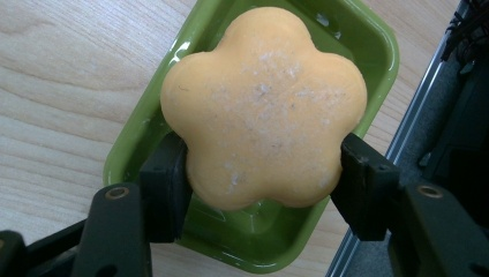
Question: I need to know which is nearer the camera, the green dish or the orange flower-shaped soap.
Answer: orange flower-shaped soap

